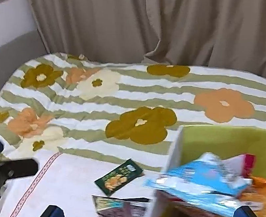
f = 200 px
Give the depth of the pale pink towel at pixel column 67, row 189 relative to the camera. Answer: Approximately 40.1 cm.
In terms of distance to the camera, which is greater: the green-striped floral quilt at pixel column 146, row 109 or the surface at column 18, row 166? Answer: The green-striped floral quilt at pixel column 146, row 109.
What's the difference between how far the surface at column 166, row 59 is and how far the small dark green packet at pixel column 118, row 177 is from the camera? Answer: Approximately 102.0 cm.
